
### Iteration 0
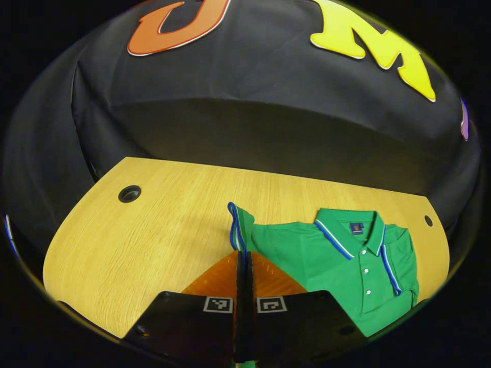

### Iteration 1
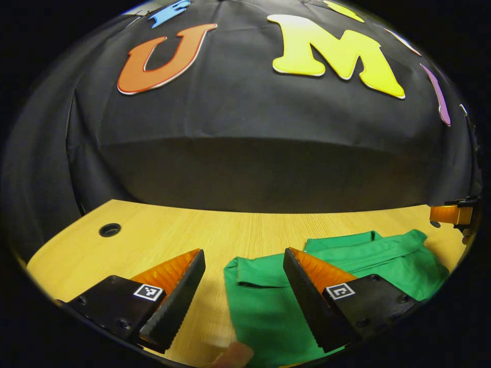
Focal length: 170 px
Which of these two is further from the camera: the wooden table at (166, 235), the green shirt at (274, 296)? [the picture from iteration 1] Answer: The wooden table
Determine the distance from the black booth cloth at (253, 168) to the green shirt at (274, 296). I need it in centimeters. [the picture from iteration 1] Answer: 25.3 cm
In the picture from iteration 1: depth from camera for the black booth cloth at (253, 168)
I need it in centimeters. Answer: 32.1 cm
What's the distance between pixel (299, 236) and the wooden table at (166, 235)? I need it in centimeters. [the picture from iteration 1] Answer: 24.6 cm
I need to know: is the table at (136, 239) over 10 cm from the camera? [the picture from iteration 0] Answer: Yes
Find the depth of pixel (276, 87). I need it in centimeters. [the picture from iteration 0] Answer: 23.6 cm
